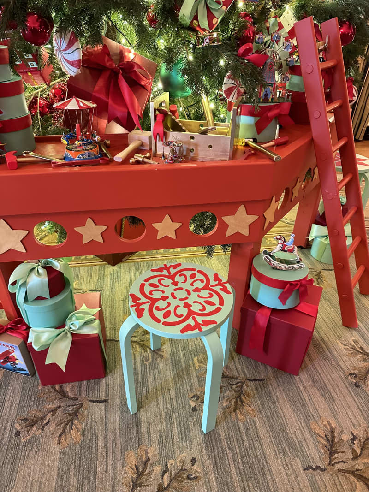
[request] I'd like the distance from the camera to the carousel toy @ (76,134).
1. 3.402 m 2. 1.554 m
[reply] 2.
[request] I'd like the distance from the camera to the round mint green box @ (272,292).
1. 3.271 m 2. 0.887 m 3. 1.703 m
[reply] 3.
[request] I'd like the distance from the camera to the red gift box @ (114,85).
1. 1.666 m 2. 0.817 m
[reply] 1.
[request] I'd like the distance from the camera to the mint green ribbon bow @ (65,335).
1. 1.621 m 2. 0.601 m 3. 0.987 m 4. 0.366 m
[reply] 1.
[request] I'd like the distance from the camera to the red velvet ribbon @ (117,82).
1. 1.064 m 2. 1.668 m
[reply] 2.
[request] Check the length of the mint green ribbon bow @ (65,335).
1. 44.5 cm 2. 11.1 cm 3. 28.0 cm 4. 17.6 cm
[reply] 3.
